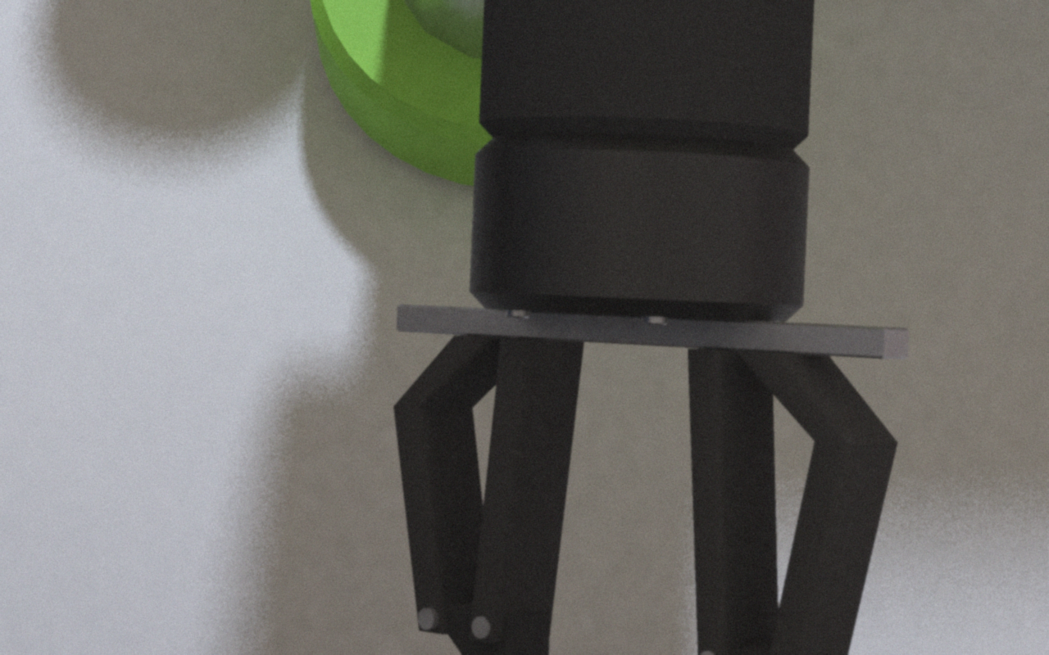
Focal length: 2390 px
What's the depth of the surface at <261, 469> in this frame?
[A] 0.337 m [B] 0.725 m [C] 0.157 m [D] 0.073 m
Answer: B
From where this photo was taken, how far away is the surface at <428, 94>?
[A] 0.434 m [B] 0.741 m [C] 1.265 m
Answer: B
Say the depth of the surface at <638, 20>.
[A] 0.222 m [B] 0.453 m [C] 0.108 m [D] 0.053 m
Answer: B
